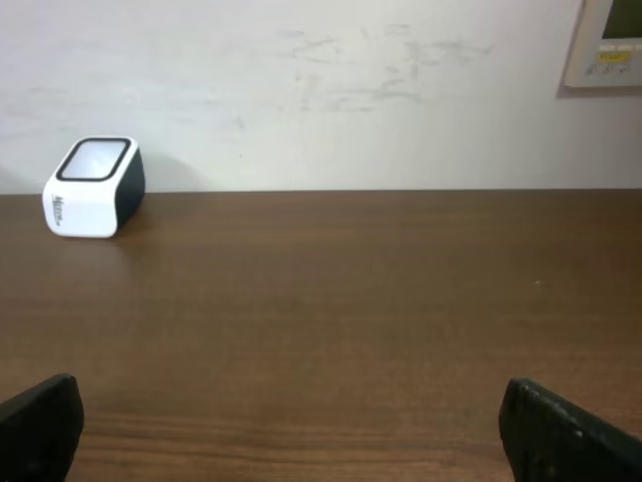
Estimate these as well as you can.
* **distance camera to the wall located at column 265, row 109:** 58.1 centimetres
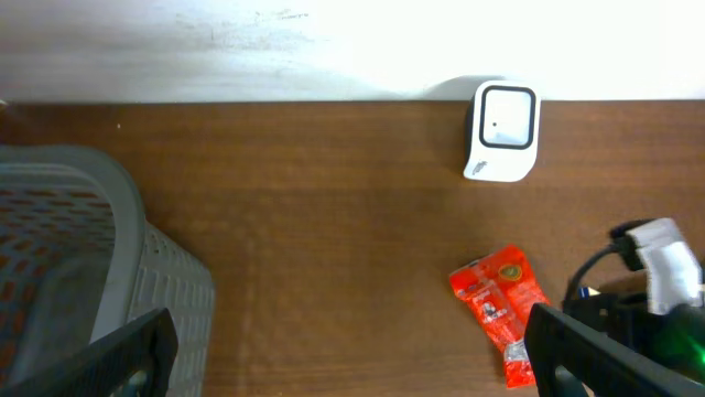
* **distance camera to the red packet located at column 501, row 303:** 45.1 centimetres
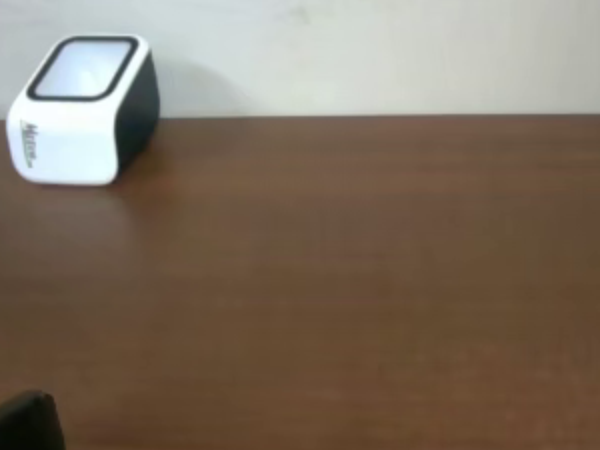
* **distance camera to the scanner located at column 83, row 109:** 51.6 centimetres
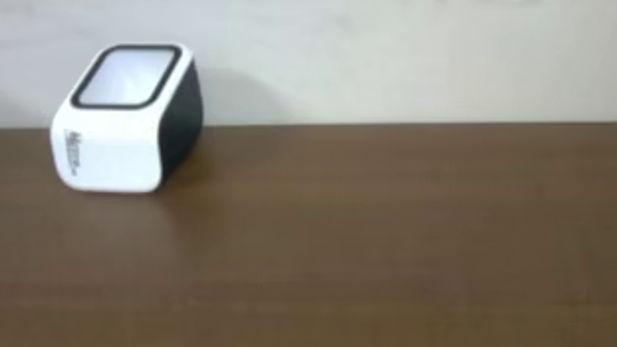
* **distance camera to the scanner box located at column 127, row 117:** 53.0 centimetres
